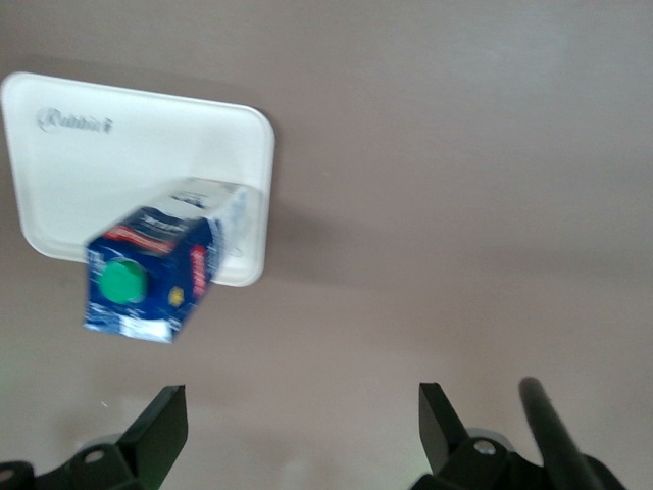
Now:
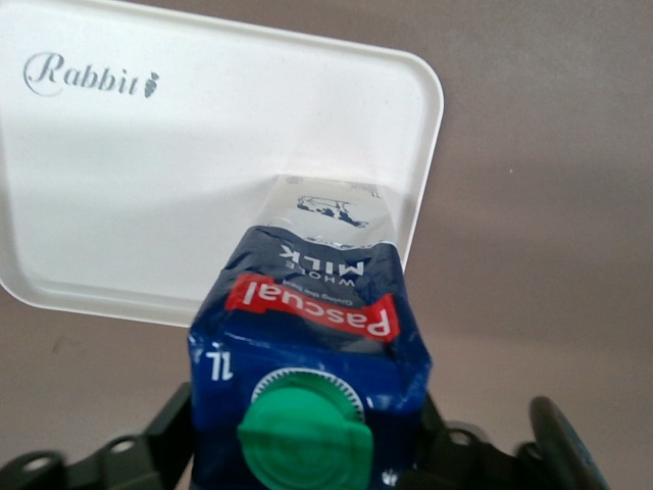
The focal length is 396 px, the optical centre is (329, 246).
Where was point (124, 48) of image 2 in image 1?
[92, 106]
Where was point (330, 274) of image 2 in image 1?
[159, 227]
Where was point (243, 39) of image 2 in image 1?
[156, 100]
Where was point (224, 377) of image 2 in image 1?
[97, 261]
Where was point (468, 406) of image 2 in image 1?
[326, 333]
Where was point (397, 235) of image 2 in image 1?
[259, 215]
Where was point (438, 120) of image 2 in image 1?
[274, 145]
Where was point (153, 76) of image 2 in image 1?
[109, 121]
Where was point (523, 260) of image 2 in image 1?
[346, 233]
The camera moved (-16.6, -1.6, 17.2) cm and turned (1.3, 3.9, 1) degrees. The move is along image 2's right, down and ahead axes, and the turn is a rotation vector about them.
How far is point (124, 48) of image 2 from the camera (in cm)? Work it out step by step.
In image 1: (92, 106)
Lens distortion: small
With the camera's turn undone = (92, 106) rotated by (-1.3, -3.9, -1) degrees = (53, 115)
Parallax in x = 53 - 124 = -71 px
Pixels from centre = 53 - 329 = -276 px
Depth = (focal length × move right - pixels from centre × move ahead) / parallax = (396 × (-16.6) - (-276) × 17.2) / (-71) = (-6573.6 - (-4747.2)) / (-71) = -1826.4 / (-71) = 25.7 cm
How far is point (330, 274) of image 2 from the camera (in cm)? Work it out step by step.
In image 1: (159, 227)
Lens distortion: small
With the camera's turn undone = (159, 227) rotated by (-1.3, -3.9, -1) degrees = (126, 239)
Parallax in x = 126 - 330 = -204 px
Pixels from centre = 126 - 329 = -203 px
Depth = (focal length × move right - pixels from centre × move ahead) / parallax = (396 × (-16.6) - (-203) × 17.2) / (-204) = (-6573.6 - (-3491.6)) / (-204) = -3082 / (-204) = 15.1 cm
